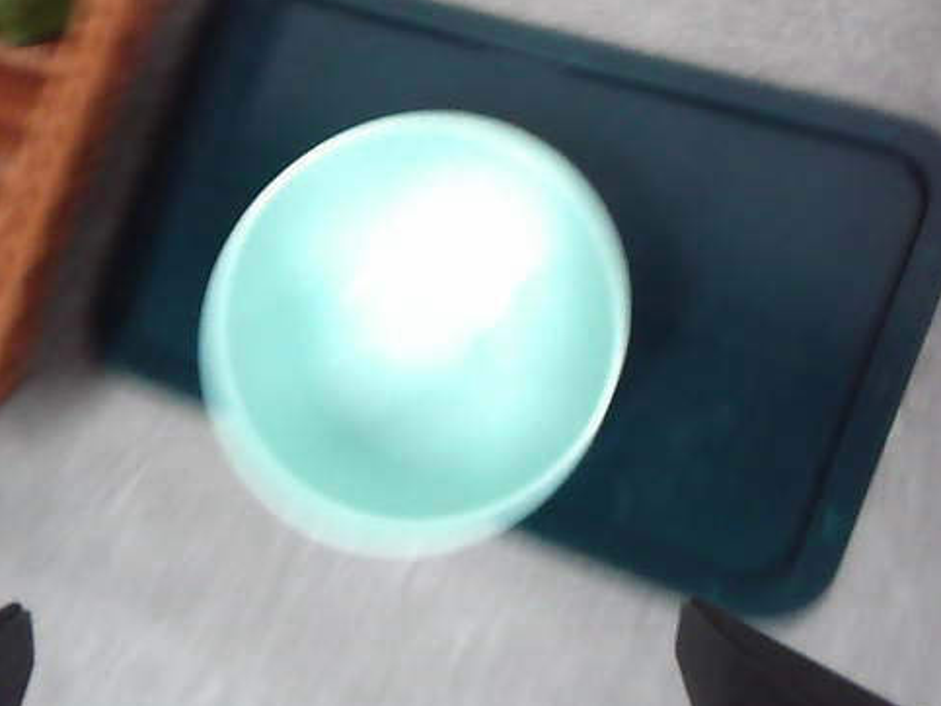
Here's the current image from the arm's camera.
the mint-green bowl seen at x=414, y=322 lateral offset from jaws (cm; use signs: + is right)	2
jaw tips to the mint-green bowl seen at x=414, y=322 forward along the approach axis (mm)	191
